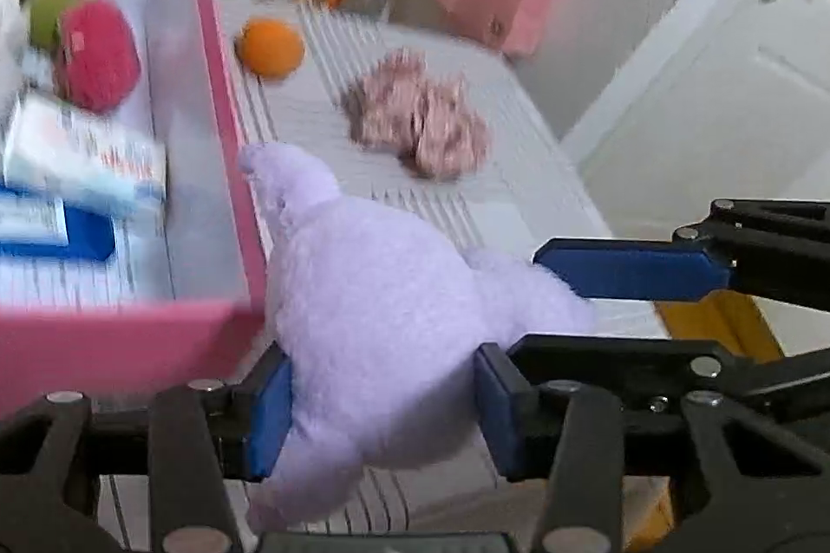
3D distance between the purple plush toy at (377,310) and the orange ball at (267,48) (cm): 31.3
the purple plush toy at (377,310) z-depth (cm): 14.2
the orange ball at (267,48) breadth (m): 0.045
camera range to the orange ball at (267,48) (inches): 16.5
